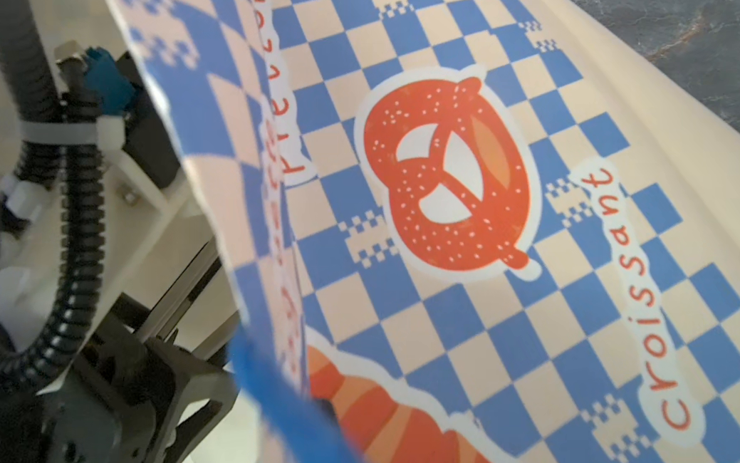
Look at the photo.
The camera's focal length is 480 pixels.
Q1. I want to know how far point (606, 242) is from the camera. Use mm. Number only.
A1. 185

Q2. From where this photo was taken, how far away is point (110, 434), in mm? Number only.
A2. 126

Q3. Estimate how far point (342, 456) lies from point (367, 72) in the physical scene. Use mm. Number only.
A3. 126

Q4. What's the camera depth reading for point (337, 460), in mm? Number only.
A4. 81

